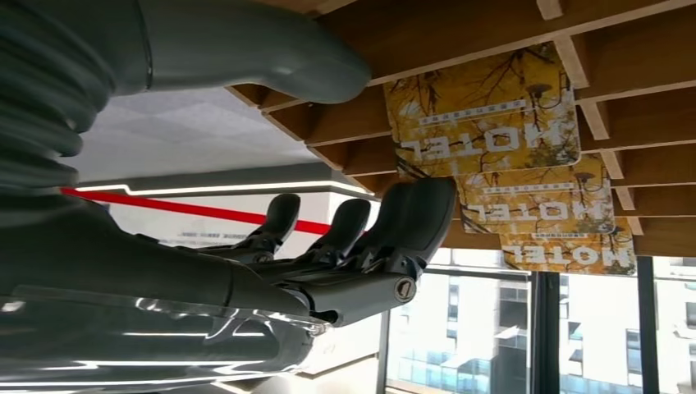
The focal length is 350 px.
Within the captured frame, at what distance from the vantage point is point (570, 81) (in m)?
0.083

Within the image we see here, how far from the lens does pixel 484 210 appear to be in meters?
0.136

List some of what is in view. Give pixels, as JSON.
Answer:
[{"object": "cards", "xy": [484, 111]}]

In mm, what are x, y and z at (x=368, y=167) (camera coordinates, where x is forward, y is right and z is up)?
(132, 8, 13)

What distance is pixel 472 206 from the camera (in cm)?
13.7

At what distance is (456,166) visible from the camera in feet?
0.335

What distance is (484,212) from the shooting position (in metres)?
0.136

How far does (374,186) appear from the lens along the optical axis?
157mm

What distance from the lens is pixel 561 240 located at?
0.524 ft

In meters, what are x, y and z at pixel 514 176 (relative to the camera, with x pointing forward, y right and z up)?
(0.127, 0.060, 0.009)

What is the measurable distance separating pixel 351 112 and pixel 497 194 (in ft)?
0.209

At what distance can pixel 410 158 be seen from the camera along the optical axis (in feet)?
0.352
